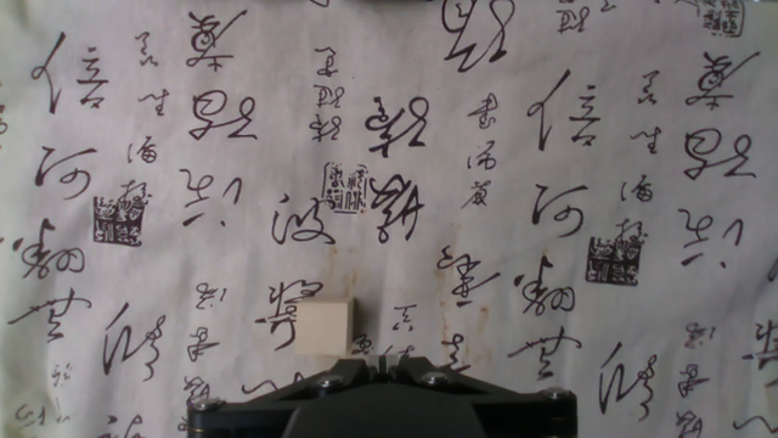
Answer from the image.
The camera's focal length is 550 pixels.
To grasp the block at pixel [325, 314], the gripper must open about 3.4 cm.
